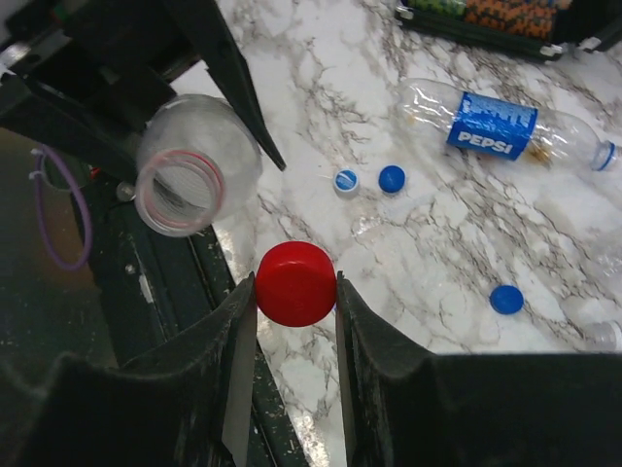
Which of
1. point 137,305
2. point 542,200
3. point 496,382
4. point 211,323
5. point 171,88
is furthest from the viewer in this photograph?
point 137,305

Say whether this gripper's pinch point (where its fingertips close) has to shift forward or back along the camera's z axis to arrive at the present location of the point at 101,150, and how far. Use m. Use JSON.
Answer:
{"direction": "forward", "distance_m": 0.041}

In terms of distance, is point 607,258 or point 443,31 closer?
point 607,258

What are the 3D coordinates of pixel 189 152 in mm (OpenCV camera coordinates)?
(-47, -31, 143)

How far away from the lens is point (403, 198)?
440 mm

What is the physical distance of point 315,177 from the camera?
46.0 centimetres

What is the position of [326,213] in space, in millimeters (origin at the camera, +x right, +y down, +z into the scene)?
(15, -26, 448)

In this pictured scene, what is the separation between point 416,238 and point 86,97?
33.6 cm

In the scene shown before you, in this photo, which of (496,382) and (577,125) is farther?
(577,125)

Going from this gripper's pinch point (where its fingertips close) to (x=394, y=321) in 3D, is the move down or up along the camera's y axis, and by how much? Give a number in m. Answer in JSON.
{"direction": "down", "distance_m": 0.072}

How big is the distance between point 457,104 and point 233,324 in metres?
0.407

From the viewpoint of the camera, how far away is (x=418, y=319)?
405mm

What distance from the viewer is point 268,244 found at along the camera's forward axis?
17.59 inches

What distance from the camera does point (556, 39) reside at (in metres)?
0.430

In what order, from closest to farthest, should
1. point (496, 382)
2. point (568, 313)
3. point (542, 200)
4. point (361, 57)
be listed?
point (496, 382) < point (568, 313) < point (542, 200) < point (361, 57)

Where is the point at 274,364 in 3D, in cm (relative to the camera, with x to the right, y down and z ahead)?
(-4.2, 13.9, 41.3)

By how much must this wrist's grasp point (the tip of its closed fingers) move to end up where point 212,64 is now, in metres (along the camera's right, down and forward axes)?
(-0.044, -0.105, 0.040)

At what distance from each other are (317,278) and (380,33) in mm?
466

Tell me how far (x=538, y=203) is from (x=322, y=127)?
0.264m

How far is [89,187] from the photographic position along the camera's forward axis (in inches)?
19.38

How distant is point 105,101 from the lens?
204 mm

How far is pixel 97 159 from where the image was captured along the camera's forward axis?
0.192m

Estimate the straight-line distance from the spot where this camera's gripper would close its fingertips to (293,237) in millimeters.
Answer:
297

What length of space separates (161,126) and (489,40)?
0.428 m

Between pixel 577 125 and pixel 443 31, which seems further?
pixel 443 31

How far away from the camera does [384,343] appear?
3.27 inches

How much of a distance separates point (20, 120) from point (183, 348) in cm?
14.1
